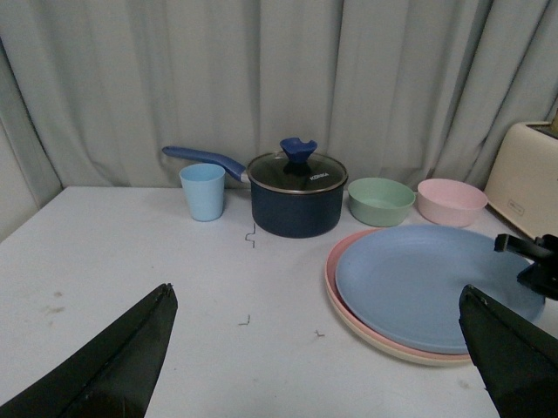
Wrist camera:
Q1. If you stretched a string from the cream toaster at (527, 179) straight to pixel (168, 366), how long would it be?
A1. 613 millimeters

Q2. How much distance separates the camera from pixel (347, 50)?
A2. 544 millimeters

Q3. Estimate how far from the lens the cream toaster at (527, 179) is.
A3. 578 millimeters

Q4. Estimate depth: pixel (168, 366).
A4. 364 millimeters

